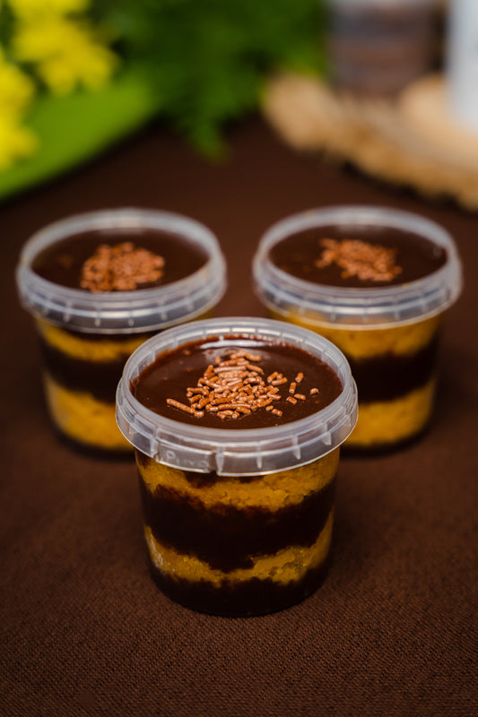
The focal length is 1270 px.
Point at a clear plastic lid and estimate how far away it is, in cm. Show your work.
Pixel: (237, 441)
Edges: (117, 410), (355, 407)
Span in the image = √((355 − 117)² + (410 − 407)²) = 238 px
True span ≈ 6.8 cm
Depth = focal length × true span ÷ span in the image = 1270 × 6.8 ÷ 238 = 36.3 cm
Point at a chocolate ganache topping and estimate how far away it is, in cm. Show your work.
Pixel: (237, 384)
Edges: (133, 384), (341, 384)
Span in the image = 341 − 133 = 208 px
True span ≈ 6.2 cm
Depth = focal length × true span ÷ span in the image = 1270 × 6.2 ÷ 208 = 37.9 cm
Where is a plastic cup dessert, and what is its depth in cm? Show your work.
Pixel: (238, 460)
Edges: (235, 320), (238, 613)
Span in the image = √((238 − 235)² + (613 − 320)²) = 293 px
True span ≈ 8.5 cm
Depth = focal length × true span ÷ span in the image = 1270 × 8.5 ÷ 293 = 36.8 cm
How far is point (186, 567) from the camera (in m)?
0.38
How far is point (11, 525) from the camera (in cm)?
42.3
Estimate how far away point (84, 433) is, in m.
0.45
